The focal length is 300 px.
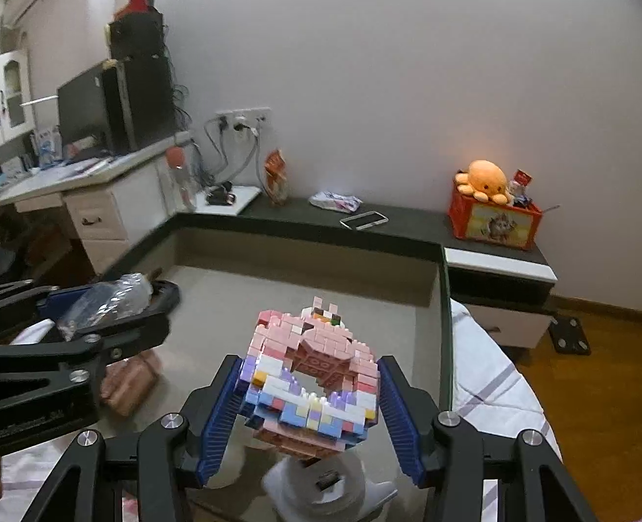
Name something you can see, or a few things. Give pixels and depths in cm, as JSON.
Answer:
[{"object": "white plug adapter", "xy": [329, 484], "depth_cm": 9.4}]

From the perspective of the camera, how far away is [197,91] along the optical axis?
3.493ft

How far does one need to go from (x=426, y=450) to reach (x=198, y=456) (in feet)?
0.195

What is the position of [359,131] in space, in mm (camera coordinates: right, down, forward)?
(150, -492, 1067)

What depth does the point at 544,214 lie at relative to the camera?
41.25 inches

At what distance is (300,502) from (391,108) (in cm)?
115.0

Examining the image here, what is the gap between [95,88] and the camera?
92.6 centimetres

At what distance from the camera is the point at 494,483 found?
4.90 inches

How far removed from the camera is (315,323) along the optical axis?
11.8 centimetres

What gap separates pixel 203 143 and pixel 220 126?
122 mm

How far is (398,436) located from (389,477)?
0.305 ft

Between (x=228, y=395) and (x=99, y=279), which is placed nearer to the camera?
(x=228, y=395)

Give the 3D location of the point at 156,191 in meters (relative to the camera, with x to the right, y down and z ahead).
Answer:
(-0.616, -0.277, 1.006)

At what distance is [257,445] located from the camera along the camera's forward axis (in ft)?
0.510

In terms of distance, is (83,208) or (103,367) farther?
(83,208)

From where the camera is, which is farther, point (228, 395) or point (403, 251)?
point (403, 251)

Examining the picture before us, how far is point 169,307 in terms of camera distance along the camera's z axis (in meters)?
0.249

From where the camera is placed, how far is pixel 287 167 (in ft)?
3.956
